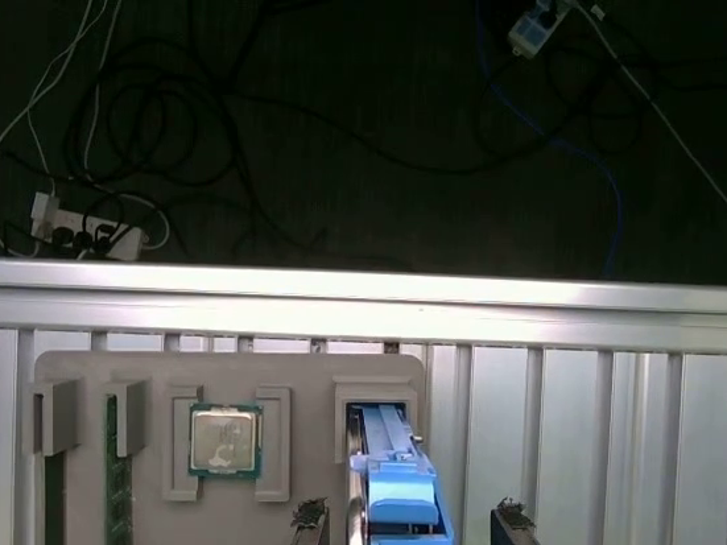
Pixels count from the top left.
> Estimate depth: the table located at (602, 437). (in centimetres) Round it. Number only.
29
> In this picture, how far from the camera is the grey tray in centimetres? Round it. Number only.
27
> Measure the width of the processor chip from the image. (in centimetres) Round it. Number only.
4
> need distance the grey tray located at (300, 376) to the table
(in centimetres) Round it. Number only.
17
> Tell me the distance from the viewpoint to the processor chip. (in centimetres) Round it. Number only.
26
